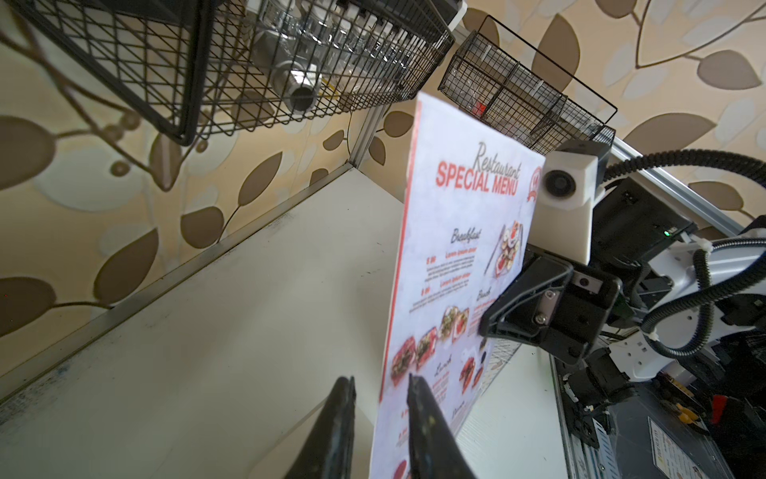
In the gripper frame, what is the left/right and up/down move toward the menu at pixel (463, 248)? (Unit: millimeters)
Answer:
Move 37 millimeters right and 30 millimeters up.
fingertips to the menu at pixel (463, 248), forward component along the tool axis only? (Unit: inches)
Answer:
1.7 inches from the fingertips.
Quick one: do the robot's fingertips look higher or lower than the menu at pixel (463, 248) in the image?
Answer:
In the image, the robot's fingertips appear lower than the menu at pixel (463, 248).
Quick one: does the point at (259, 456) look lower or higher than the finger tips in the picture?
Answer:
In the picture, the point at (259, 456) appears lower than the finger tips.
